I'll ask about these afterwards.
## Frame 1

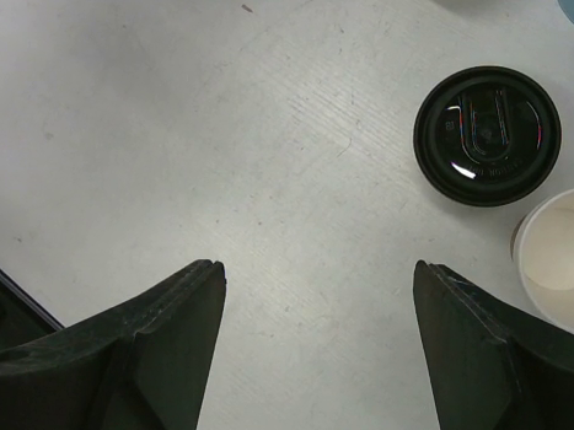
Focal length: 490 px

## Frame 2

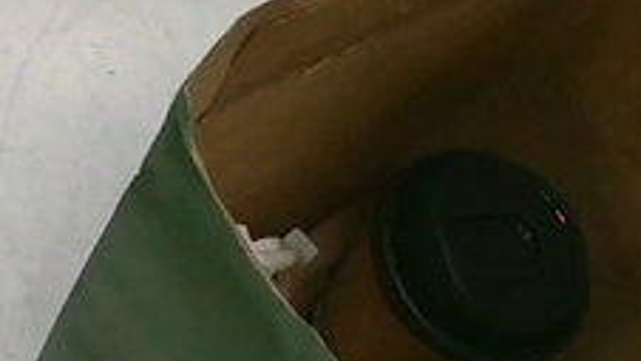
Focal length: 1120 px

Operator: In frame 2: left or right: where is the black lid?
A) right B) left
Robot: A
